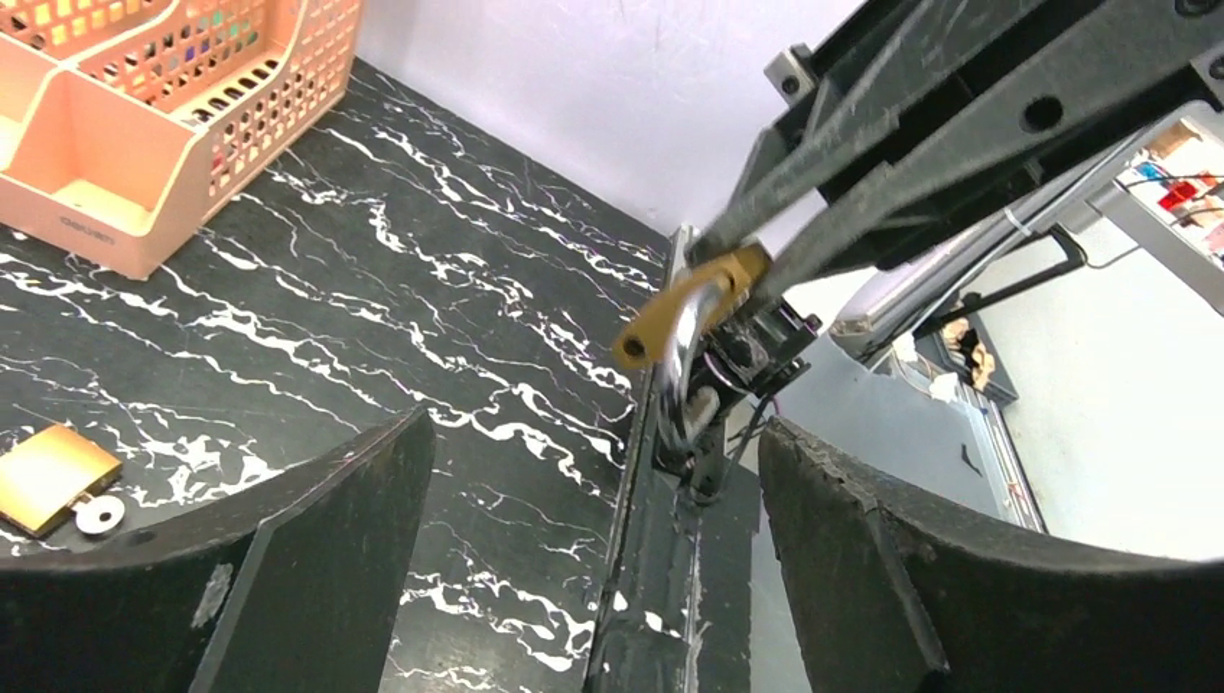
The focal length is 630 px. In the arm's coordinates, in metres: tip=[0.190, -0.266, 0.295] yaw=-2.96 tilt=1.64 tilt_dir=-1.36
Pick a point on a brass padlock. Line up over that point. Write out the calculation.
Brass padlock: at (57, 468)
Going straight down, the gripper lands: below the image
Gap right in the image ≈ -0.171 m
Gap up in the image ≈ 0.085 m
Image right, in the arm's axes = (cos(yaw), sin(yaw)) = (cos(-2.96), sin(-2.96)) = (-0.984, -0.181)
Image up, in the arm's axes = (-sin(yaw), cos(yaw)) = (0.181, -0.984)
Move = gap right × image right + gap up × image up = -0.171 × (-0.984, -0.181) + 0.085 × (0.181, -0.984) = (0.184, -0.053) m
New position = tip + move = (0.190, -0.266) + (0.184, -0.053) = (0.374, -0.319) m
Distance to move = √(0.184² + (-0.053)²) = 0.191 m
Lined up before the move (within 0.02 m)? 0.191 ≥ 0.02, so no
